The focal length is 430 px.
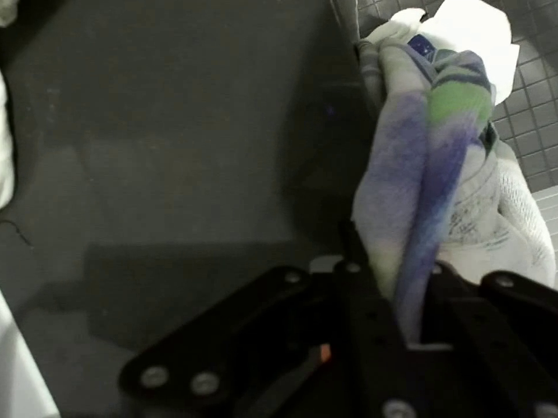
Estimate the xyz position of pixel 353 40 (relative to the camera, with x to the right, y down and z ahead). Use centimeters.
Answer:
(2.9, -6.6, 16.5)

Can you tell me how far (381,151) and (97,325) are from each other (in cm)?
16.3

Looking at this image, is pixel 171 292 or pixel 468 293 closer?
pixel 468 293

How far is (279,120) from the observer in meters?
0.173

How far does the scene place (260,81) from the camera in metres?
0.171

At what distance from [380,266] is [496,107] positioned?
100.0 cm

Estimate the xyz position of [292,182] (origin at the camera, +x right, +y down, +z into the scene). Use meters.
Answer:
(0.006, -0.011, 0.178)

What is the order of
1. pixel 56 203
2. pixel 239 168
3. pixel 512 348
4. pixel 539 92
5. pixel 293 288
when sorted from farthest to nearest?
pixel 539 92 → pixel 56 203 → pixel 239 168 → pixel 293 288 → pixel 512 348

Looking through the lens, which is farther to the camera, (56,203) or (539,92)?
(539,92)

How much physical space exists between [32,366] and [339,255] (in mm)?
170

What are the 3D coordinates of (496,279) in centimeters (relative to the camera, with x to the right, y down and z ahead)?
(6.2, 2.0, 12.0)

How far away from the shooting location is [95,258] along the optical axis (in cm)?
20.5

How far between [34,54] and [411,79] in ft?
0.522

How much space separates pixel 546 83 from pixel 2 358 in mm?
1101

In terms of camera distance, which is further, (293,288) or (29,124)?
(29,124)

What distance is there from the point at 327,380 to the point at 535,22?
3.596 ft

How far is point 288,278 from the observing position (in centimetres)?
11.9

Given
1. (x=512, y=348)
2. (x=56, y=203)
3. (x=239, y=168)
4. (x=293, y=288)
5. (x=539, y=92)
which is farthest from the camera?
(x=539, y=92)

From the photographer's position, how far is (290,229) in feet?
0.598

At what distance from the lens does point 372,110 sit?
0.538 ft

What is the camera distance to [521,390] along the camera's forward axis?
7.2 cm

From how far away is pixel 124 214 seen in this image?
0.197m

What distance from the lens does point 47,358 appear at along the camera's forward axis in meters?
0.223
